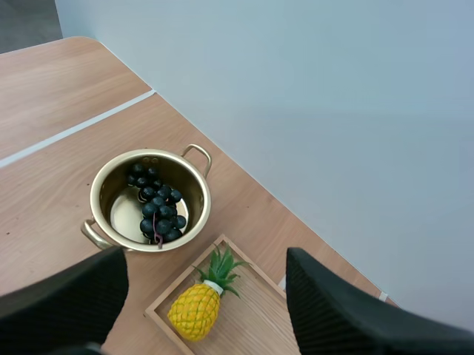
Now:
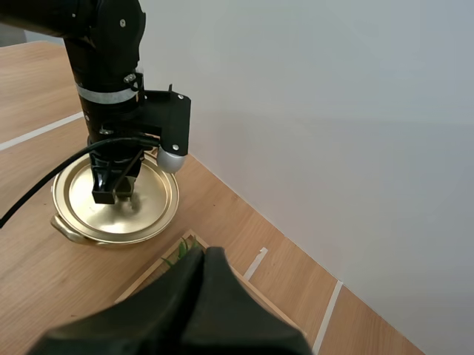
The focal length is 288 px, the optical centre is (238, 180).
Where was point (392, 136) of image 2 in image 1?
[461, 138]
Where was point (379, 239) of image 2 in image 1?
[435, 252]
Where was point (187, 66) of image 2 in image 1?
[221, 59]
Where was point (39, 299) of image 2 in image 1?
hidden
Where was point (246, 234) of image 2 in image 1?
[282, 239]
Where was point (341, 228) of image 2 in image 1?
[389, 237]
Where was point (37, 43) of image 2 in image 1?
[72, 38]
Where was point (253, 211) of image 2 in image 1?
[289, 213]
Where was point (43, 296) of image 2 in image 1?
hidden
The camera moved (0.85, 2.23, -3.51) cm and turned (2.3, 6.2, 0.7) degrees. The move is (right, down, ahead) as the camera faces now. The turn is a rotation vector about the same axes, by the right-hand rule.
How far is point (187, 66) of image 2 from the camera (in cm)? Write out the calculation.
Match in image 1: (221, 59)
Lens distortion: small
With the camera's turn undone = (221, 59) rotated by (-2.3, -6.2, -0.7) degrees = (189, 71)
Parallax in y = 71 - 66 = 5 px, too small to triangulate
Depth: about 50.0 cm
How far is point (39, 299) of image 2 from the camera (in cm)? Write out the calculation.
Match in image 1: hidden, so can't triangulate
Depth: about 37.1 cm
